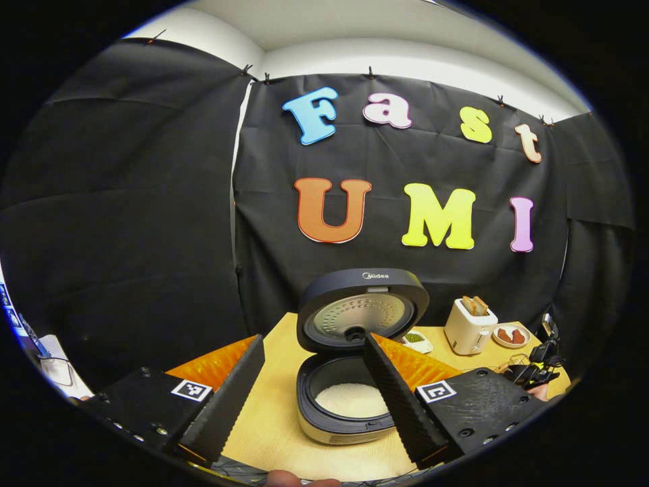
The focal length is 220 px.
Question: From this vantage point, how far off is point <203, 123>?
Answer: The depth is 64.6 centimeters.

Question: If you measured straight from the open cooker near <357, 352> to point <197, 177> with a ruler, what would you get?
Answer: Just about 83.9 centimeters.

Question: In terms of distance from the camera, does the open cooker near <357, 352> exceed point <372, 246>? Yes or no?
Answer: No

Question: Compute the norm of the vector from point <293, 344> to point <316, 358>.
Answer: About 27.8 centimeters, straight-line.

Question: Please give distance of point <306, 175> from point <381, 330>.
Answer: 74.2 centimeters or so.

